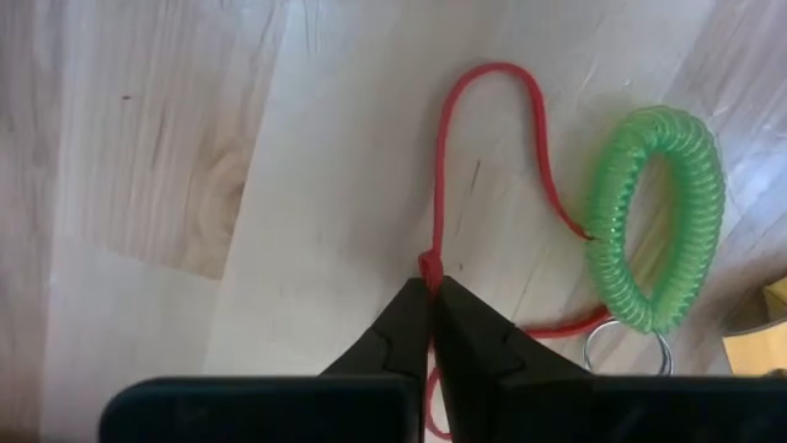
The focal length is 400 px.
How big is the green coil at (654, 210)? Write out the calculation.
Actual size ≈ 5.8 cm
Endpoints: (632, 326), (675, 110)
Apparent size = √((675 - 632)² + (326 - 110)²) = 220 px
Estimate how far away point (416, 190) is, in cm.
10.1
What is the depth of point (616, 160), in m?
0.098
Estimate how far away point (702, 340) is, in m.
0.124
